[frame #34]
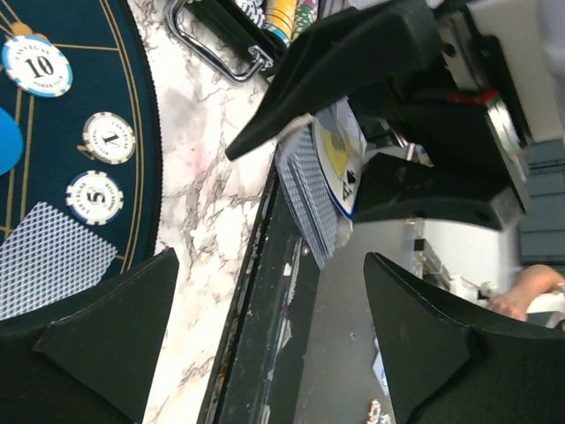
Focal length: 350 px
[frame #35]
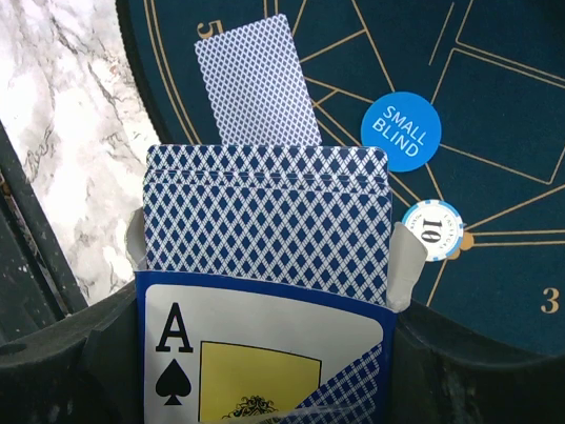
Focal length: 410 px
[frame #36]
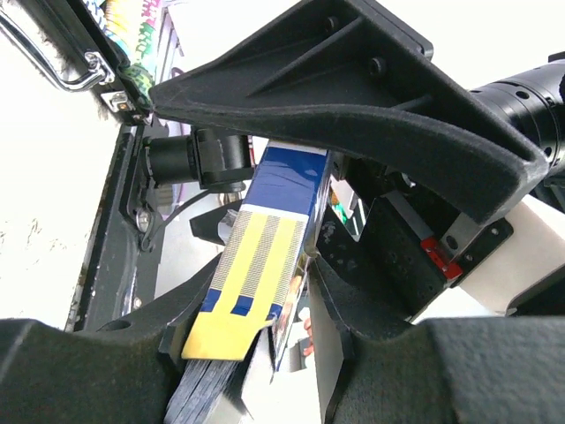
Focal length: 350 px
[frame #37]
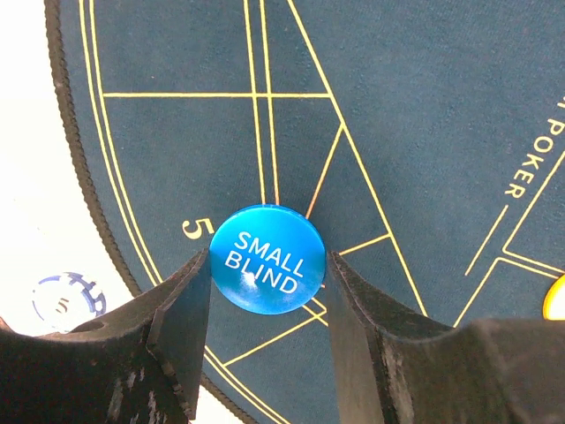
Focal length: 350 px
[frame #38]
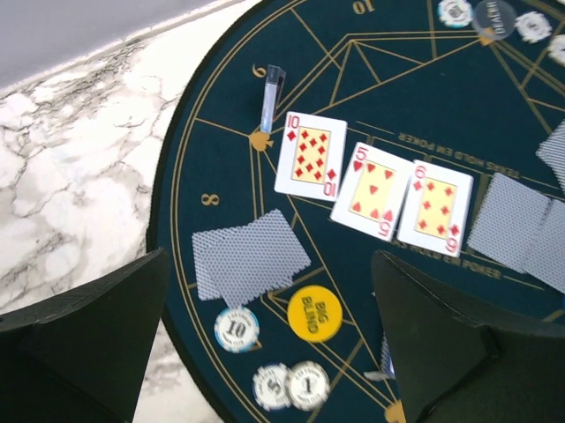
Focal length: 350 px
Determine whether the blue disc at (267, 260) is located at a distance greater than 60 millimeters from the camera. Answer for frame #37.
yep

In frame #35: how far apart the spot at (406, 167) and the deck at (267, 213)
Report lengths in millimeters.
186 millimeters

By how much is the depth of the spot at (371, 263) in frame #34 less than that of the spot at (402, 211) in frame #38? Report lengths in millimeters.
210 millimeters

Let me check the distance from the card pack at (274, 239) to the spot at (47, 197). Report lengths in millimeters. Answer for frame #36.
256 millimeters

